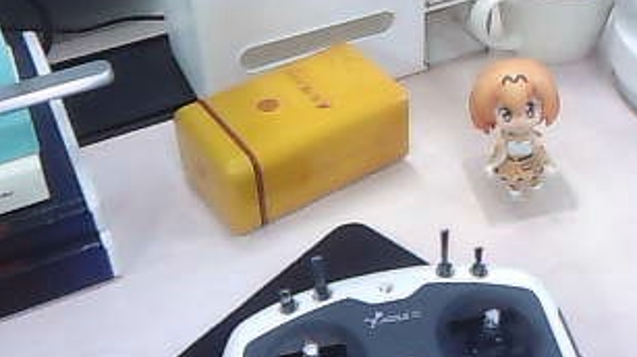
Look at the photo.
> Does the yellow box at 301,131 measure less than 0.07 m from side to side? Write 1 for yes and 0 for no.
0
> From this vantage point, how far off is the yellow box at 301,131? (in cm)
~59.4 cm
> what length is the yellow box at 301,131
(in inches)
~5.9 in
